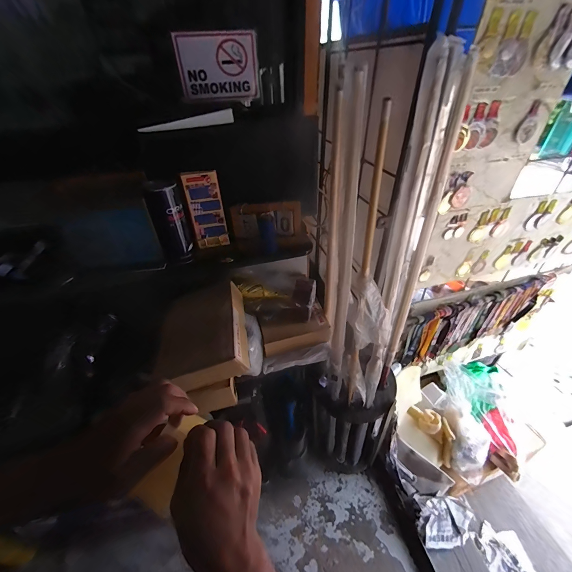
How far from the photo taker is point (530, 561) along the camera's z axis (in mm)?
1088

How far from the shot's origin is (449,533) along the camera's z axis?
1.041 meters

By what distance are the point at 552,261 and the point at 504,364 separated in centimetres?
143.5

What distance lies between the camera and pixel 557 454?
166.2 centimetres

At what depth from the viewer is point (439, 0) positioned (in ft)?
1.831

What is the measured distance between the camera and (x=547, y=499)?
142.7 centimetres

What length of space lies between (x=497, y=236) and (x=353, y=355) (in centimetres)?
69.5

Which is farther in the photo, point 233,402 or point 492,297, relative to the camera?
point 492,297

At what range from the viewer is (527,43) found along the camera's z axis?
58.7 centimetres

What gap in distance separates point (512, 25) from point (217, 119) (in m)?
0.635

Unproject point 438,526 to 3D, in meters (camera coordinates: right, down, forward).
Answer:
(0.579, 0.914, 1.045)

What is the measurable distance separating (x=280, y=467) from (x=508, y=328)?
127.9cm

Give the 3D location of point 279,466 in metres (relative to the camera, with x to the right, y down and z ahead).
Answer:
(-0.028, 0.779, 1.185)

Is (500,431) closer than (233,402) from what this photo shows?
No

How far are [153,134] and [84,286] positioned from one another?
0.414 m

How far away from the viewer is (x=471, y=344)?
4.517ft

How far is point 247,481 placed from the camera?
26.7 cm

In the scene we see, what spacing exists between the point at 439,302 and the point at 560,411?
5.447 feet

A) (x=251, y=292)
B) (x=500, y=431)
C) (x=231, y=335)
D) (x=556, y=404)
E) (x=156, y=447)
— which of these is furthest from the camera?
(x=556, y=404)

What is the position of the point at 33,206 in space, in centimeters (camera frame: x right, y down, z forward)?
(-84.7, -26.6, 92.2)

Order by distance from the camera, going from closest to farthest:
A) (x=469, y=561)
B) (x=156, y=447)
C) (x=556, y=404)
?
(x=156, y=447), (x=469, y=561), (x=556, y=404)

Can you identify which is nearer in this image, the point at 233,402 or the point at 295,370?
the point at 233,402

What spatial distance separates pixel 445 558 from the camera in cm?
100.4
